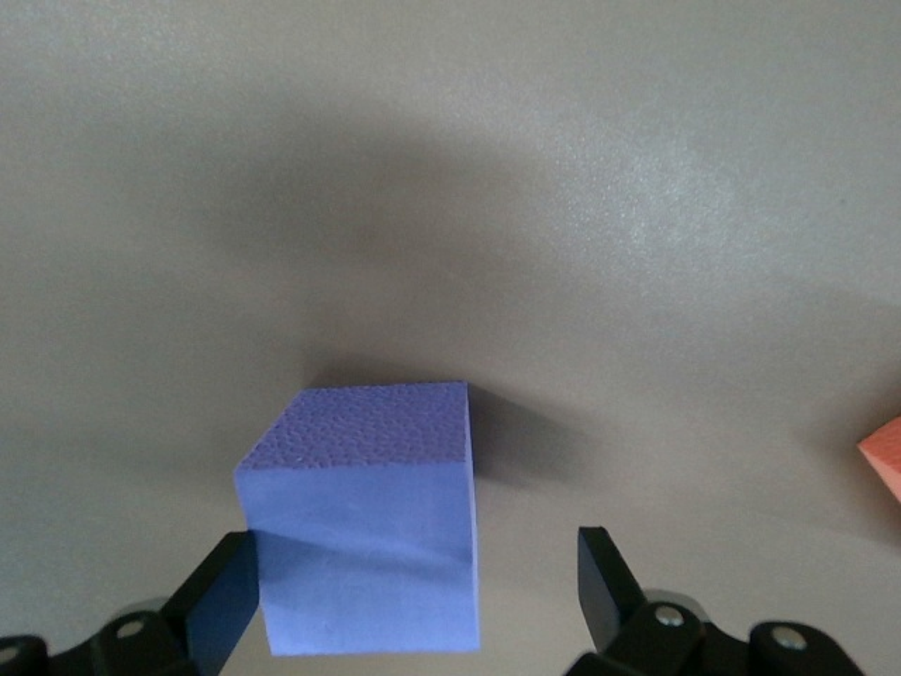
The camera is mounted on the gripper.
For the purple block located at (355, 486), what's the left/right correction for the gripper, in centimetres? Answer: About 1.4 cm left, I think.
